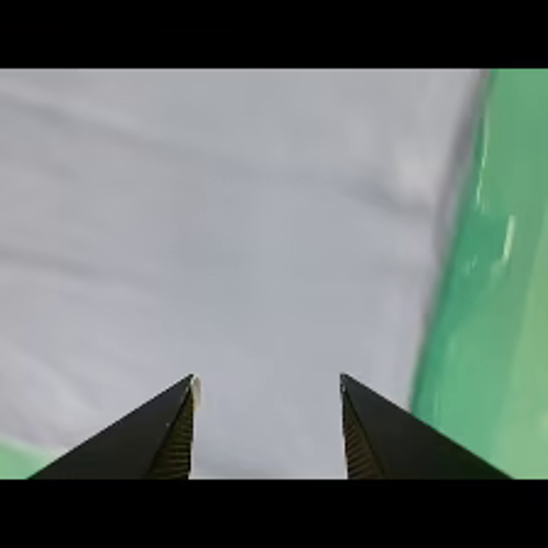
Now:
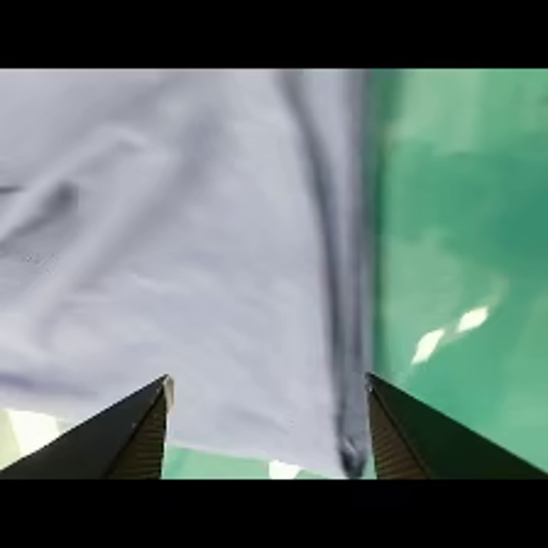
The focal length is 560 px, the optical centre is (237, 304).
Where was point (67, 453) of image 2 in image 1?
on the gripper
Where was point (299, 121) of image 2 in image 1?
out of view
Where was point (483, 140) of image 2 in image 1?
out of view
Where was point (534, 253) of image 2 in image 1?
out of view
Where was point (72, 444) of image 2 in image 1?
on the gripper
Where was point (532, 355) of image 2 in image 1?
out of view
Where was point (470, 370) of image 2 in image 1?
out of view
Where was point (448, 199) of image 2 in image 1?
out of view
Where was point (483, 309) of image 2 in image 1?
out of view
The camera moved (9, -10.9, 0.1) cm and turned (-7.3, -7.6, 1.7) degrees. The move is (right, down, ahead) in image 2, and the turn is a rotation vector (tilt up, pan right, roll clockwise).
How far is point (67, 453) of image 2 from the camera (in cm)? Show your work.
Same point in image 1: it moves with the camera, so can't triangulate
Depth ≈ 11.5 cm
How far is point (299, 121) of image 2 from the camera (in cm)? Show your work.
Same point in image 1: out of view, so can't triangulate
Depth ≈ 22.1 cm
